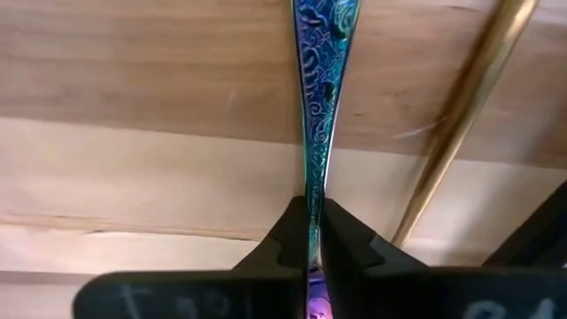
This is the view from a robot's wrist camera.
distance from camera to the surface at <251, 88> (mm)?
78 mm
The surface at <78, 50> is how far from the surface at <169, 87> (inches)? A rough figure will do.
1 in
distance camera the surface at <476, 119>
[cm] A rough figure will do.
9 cm
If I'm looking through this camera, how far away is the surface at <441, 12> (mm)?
67 mm
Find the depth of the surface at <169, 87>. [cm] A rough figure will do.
8 cm
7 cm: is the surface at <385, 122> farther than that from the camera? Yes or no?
Yes
